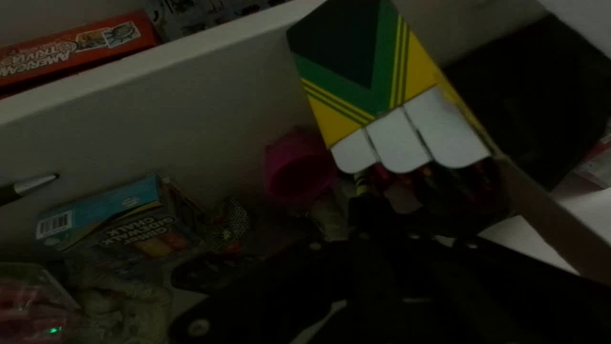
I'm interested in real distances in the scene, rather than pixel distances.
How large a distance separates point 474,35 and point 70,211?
30.5 centimetres

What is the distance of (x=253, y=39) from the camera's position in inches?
7.68

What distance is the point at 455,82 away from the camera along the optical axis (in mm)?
257

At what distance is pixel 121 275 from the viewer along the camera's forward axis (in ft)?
1.005

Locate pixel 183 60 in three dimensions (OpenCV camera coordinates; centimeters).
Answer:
(-6.8, -6.2, 19.1)

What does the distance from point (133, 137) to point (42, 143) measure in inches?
1.87

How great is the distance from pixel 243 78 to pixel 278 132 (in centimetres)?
5.8

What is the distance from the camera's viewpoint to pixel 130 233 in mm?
252

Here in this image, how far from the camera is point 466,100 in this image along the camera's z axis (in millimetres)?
251

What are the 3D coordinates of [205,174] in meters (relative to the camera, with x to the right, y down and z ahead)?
(-0.079, 0.000, 0.270)

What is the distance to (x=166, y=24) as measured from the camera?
1.290 feet

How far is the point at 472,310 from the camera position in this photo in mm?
83

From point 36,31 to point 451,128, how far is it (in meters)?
0.480

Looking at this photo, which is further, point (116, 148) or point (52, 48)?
point (52, 48)

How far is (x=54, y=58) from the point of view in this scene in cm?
39.0

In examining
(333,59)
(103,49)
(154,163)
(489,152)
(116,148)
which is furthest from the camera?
(103,49)

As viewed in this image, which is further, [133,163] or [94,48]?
[94,48]
